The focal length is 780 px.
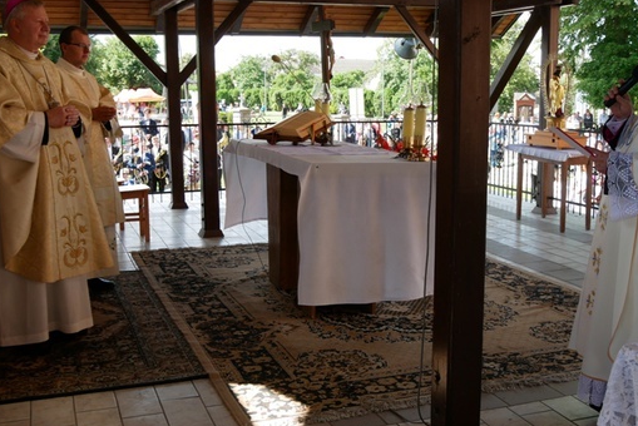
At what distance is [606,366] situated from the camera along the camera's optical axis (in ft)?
11.0

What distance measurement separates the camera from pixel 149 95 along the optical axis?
24.3 m

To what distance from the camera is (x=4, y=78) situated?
4.03 m

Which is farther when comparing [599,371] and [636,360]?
[599,371]

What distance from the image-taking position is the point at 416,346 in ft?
14.6

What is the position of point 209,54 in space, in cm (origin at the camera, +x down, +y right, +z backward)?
(-162, -111, -800)

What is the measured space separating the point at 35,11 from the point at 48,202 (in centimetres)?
98

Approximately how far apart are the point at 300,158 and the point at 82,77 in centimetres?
188

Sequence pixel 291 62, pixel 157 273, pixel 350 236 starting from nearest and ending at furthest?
pixel 350 236 → pixel 157 273 → pixel 291 62

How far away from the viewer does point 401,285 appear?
4.92m

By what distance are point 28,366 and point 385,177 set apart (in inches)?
88.8

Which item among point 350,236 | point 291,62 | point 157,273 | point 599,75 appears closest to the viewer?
point 350,236

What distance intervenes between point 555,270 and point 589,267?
295 centimetres

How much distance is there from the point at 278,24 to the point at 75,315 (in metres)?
8.00

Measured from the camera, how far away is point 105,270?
465 cm

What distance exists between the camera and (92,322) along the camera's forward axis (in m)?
4.46

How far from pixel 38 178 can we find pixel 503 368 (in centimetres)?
262

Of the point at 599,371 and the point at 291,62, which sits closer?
the point at 599,371

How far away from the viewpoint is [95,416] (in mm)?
3549

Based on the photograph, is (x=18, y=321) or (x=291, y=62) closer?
(x=18, y=321)

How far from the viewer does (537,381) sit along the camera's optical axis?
3.90 meters

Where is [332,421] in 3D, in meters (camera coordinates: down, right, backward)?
(0.92, 0.06, -3.46)

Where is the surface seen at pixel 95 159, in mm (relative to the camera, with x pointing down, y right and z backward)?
(-394, -1641, -5836)
